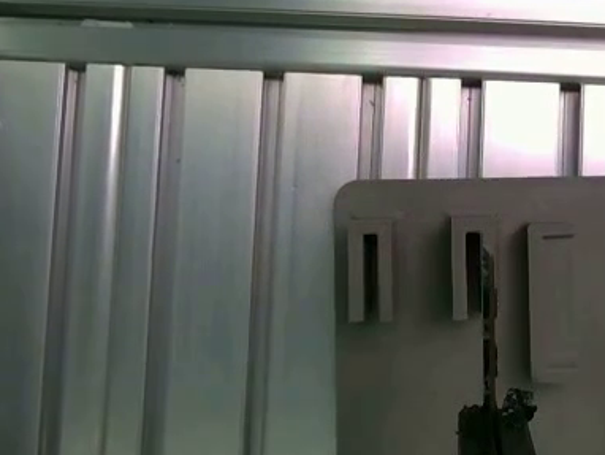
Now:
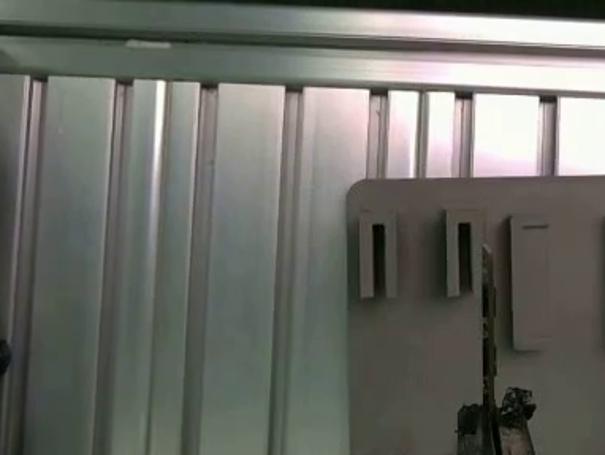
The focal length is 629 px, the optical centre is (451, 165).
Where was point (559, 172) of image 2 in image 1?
[583, 171]
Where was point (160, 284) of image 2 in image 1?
[117, 303]
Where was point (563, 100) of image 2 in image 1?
[587, 88]
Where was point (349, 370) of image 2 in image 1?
[337, 405]
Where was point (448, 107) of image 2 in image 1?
[454, 96]
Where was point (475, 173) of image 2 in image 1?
[485, 173]
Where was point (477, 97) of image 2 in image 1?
[487, 84]
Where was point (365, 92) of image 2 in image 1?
[356, 79]
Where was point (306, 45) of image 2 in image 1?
[288, 25]
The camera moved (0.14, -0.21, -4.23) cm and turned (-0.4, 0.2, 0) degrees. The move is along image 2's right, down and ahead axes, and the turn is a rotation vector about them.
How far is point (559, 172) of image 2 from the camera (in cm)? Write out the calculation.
Same point in image 1: (583, 171)
Lens distortion: small
With the camera's turn undone = (583, 171) rotated by (0.4, -0.2, 0) degrees = (581, 167)
Shift in x = 581 - 559 = 22 px
Pixels from centre = 581 - 451 = 130 px
Depth = (focal length * move right - pixels from centre * move ahead) / shift = (629 * 0.14 - 130 * (-4.23)) / 22 = (88.06 - (-549.9)) / 22 = 637.96 / 22 = 29.0 cm
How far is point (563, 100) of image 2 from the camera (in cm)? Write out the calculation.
Same point in image 1: (587, 88)
Lens distortion: small
With the camera's turn undone = (587, 88) rotated by (0.4, -0.2, 0) degrees = (585, 84)
Shift in x = 585 - 563 = 22 px
Pixels from centre = 585 - 451 = 134 px
Depth = (focal length * move right - pixels from centre * move ahead) / shift = (629 * 0.14 - 134 * (-4.23)) / 22 = (88.06 - (-566.82)) / 22 = 654.88 / 22 = 29.8 cm
